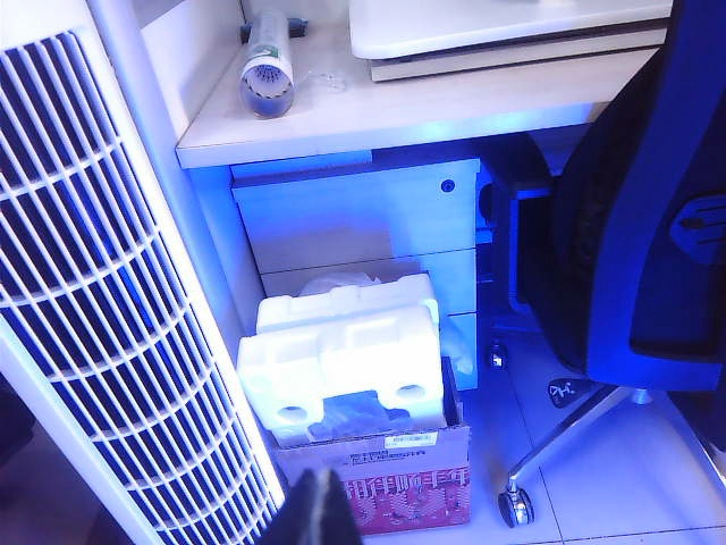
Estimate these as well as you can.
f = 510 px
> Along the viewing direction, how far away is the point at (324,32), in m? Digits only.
1.020
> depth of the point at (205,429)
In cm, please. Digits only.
44.1
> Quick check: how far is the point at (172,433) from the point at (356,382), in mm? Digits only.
323
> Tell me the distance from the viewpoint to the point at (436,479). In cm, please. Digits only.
83.3
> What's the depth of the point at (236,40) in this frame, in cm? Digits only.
98.3
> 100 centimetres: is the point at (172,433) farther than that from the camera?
nope
